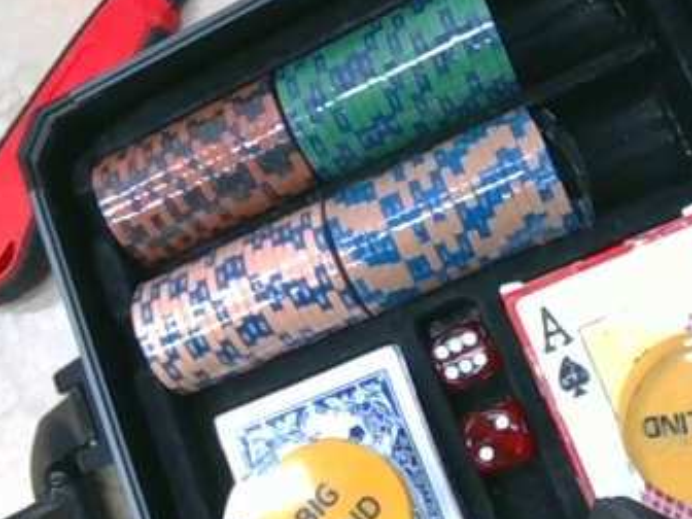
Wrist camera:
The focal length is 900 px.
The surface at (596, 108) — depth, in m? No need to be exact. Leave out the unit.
0.28

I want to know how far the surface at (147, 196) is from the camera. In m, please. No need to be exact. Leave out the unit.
0.28

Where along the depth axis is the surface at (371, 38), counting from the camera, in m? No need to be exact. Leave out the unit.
0.27

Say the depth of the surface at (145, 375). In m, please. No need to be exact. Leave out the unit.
0.28

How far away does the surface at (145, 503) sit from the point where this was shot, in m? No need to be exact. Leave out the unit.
0.27

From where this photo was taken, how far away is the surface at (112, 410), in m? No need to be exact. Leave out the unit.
0.28

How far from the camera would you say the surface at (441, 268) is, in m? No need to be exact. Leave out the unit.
0.26

